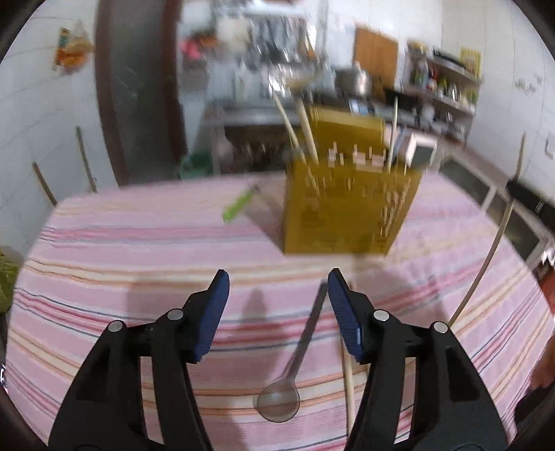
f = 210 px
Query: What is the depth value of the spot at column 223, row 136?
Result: Somewhere near 1.012 m.
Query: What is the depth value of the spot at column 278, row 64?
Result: Somewhere near 1.052 m.
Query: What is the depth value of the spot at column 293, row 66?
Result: Somewhere near 1.134 m.
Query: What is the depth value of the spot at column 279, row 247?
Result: Somewhere near 0.281 m.
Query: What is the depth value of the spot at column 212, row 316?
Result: Somewhere near 0.085 m.
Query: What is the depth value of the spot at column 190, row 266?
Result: Somewhere near 0.242 m.
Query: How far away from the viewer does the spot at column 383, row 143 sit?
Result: About 0.255 m.
